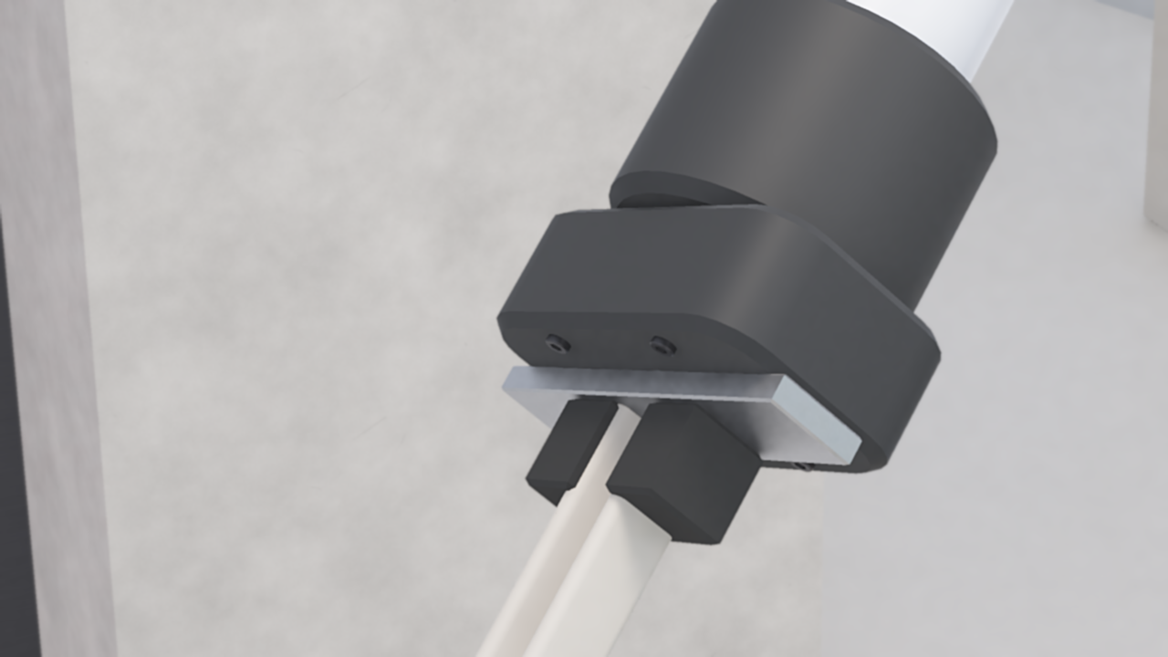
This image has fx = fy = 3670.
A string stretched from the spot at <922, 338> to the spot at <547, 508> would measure 5.0 ft.
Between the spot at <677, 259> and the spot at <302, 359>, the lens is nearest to the spot at <677, 259>.
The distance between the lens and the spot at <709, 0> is 6.9 ft.
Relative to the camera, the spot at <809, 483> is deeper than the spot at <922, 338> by 5.2 ft.
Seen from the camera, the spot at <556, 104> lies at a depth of 6.9 ft.
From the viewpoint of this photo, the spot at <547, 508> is 7.2 ft away.
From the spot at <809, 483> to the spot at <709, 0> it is 1.1 ft.
